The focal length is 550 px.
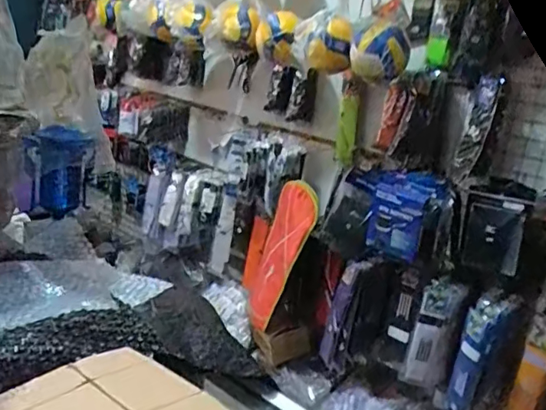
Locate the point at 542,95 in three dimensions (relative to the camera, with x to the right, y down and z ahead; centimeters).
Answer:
(83.6, -33.9, 169.9)

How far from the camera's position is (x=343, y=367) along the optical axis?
205.1cm

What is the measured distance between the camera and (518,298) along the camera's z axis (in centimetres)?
166.9

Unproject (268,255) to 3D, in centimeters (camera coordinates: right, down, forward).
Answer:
(-1.7, 20.2, 220.4)

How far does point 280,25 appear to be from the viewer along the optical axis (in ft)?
7.13

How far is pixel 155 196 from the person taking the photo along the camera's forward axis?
2.72 m

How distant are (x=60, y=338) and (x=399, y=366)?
5.284 ft

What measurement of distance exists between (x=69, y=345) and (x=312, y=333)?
1.65 metres

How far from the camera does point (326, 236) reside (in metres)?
1.97

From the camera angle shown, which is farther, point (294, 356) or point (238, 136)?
point (238, 136)

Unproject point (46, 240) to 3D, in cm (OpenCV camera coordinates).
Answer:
(-33.3, 5.2, 80.4)

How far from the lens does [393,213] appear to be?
1786 millimetres

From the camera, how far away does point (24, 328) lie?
1.926ft

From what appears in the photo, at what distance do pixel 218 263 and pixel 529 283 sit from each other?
56.34 inches

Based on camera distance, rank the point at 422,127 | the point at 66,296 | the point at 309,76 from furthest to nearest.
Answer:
1. the point at 309,76
2. the point at 422,127
3. the point at 66,296

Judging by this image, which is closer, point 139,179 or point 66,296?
point 66,296

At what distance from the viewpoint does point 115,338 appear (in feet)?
2.01

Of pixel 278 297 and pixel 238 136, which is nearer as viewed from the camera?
pixel 278 297

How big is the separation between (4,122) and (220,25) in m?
1.61

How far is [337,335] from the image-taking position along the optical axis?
78.45 inches

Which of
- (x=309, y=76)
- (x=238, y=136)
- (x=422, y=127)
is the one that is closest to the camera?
(x=422, y=127)

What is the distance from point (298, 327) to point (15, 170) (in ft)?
5.11

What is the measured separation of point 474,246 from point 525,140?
14.86 inches
